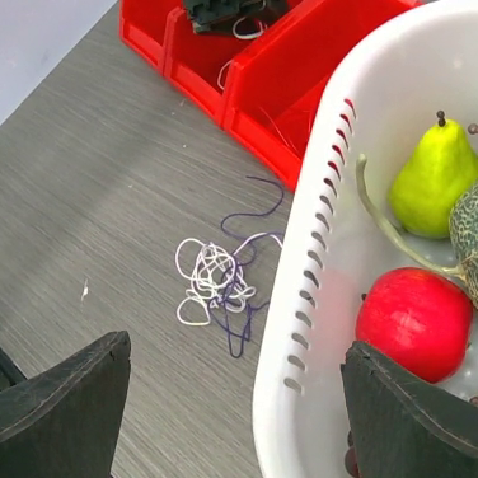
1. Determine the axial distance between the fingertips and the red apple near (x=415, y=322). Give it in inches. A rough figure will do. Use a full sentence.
In the pointing direction, the distance still to close between the jaws and the red apple near (x=415, y=322) is 4 in.
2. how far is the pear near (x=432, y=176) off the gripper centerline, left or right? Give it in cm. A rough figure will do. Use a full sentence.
The off-center distance of the pear near (x=432, y=176) from the gripper centerline is 13 cm to the right.
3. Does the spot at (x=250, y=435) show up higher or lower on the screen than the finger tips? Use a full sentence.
The spot at (x=250, y=435) is lower in the photo.
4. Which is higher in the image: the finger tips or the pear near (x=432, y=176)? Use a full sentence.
The pear near (x=432, y=176) is higher in the image.
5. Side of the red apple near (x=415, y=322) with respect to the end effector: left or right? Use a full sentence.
The lateral correction needed for the red apple near (x=415, y=322) is to the right.
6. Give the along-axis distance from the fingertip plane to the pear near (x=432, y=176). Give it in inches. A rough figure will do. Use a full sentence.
The fingertips would draw even with the pear near (x=432, y=176) after a forward move of 8 in.
